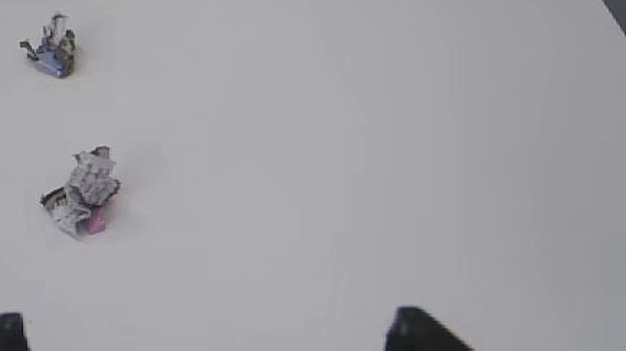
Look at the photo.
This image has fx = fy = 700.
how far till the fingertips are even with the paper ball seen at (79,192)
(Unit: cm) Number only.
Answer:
25
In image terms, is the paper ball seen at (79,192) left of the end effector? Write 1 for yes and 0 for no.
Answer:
1
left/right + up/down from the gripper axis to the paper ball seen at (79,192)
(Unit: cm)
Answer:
left by 6 / down by 9
